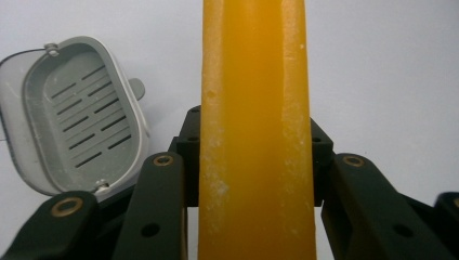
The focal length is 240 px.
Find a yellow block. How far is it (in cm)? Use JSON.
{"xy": [257, 202], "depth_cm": 7.0}
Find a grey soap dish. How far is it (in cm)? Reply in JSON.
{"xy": [75, 126], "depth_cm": 19.1}
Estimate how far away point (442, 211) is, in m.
0.061
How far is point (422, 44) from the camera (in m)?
0.277
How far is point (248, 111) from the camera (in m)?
0.074
